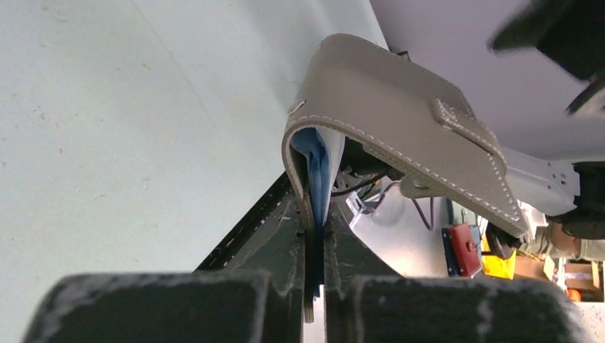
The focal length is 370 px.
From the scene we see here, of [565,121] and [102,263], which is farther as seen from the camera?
[565,121]

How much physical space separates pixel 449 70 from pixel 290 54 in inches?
15.44

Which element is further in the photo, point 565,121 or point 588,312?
point 588,312

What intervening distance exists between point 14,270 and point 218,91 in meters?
0.237

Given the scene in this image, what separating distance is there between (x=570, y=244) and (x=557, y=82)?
1117 mm

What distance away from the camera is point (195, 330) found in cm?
3.2

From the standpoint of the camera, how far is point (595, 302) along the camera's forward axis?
3174mm

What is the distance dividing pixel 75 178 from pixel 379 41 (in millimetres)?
559

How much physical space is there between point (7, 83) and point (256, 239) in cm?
26.3

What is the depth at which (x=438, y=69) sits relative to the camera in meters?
0.733

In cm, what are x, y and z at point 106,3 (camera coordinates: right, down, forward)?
(-17.3, -14.8, 32.6)

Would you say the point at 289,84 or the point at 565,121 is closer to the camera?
the point at 289,84

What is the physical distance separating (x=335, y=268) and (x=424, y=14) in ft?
2.326

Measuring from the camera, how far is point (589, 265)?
3.606 meters

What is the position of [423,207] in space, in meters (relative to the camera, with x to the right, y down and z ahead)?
(0.250, 0.073, 0.739)

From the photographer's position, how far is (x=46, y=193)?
28.6 cm

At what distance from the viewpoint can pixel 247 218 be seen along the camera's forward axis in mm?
420

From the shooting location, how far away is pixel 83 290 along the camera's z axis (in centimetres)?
3.5

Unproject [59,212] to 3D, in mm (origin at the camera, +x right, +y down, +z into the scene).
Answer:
(-188, 32, 291)

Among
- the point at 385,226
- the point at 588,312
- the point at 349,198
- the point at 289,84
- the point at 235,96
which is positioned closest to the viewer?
the point at 235,96

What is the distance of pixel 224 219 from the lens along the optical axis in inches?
15.71

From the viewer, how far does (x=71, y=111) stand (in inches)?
11.86

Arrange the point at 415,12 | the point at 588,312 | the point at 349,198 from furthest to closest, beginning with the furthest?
1. the point at 588,312
2. the point at 415,12
3. the point at 349,198
